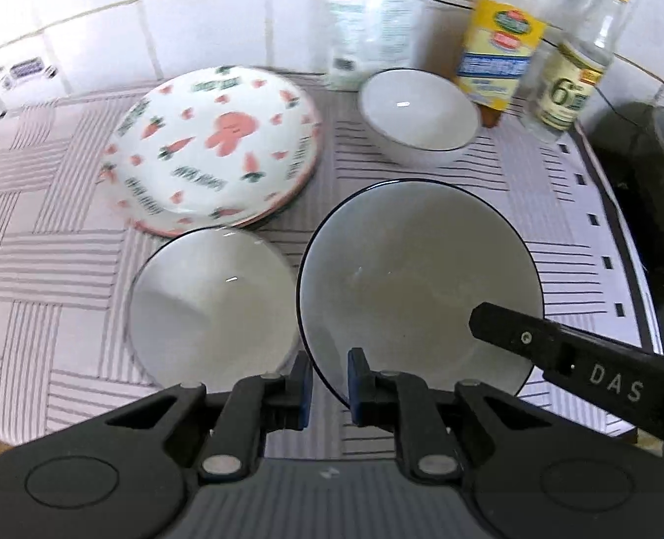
- How far is the carrot-print plates at pixel <220, 146> from the white packet at pixel <363, 33> (cm)?
- 18.8 centimeters.
- Depth to the carrot-print plates at pixel <220, 146>, please. In cm, please.
- 32.2 centimeters.
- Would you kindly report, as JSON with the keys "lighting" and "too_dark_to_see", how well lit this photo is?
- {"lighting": "bright", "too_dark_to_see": false}
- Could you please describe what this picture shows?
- A black gripper reaches over a table with a patterned cloth, where there are white bowls with dark rims, stacked plates with a carrot and rabbit-like print, a white packet, a yellow box and a glass bottle.
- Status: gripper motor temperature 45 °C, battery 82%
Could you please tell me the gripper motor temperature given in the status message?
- The gripper motor temperature is 45 °C.
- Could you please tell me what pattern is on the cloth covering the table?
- Blocks of dark stripes in alternating directions
